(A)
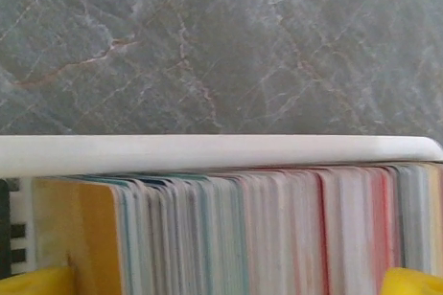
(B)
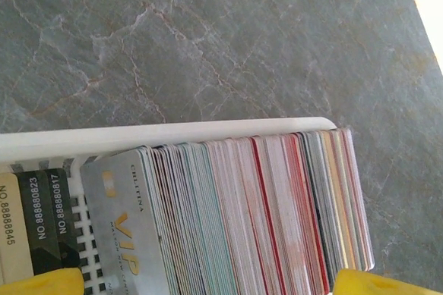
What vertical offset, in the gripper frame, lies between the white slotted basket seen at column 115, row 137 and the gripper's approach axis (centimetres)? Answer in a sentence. The vertical component of the white slotted basket seen at column 115, row 137's offset from the gripper axis, in the wrist image, is 3.4 centimetres up.
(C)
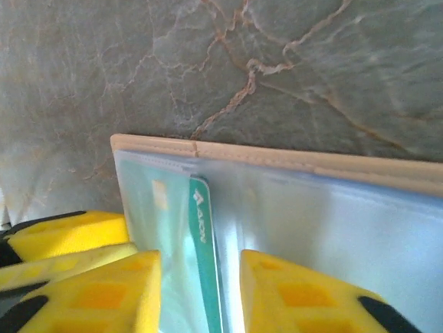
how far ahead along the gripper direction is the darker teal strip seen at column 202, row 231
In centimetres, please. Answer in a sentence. The forward offset of the darker teal strip seen at column 202, row 231 from the gripper's fingertips along the tool axis is 1.6 centimetres.
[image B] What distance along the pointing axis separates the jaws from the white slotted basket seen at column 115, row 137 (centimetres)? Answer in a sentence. The forward distance from the fingertips along the gripper's pointing direction to the white slotted basket seen at column 115, row 137 is 4.2 centimetres.
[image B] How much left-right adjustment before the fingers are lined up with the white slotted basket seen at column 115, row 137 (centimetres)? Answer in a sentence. Centering the tool tip on the white slotted basket seen at column 115, row 137 calls for a sideways translation of 3.7 centimetres left.
